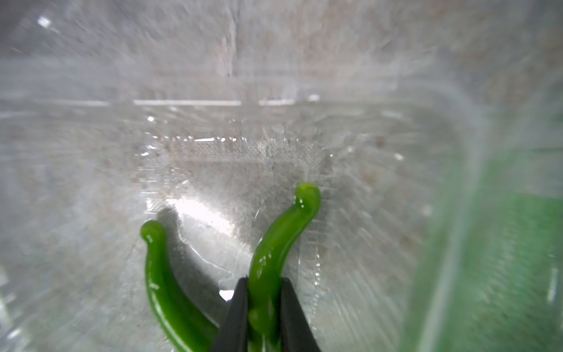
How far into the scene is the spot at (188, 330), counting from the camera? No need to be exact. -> 10 centimeters
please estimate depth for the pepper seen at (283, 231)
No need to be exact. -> 9 centimeters
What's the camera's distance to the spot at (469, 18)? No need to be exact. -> 8 centimeters
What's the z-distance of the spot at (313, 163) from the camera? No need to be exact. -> 10 centimeters
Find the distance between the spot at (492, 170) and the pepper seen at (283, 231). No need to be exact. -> 10 centimeters
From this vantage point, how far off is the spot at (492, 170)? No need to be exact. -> 9 centimeters
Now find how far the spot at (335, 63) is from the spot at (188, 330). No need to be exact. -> 14 centimeters
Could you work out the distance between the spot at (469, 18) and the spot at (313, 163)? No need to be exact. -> 8 centimeters
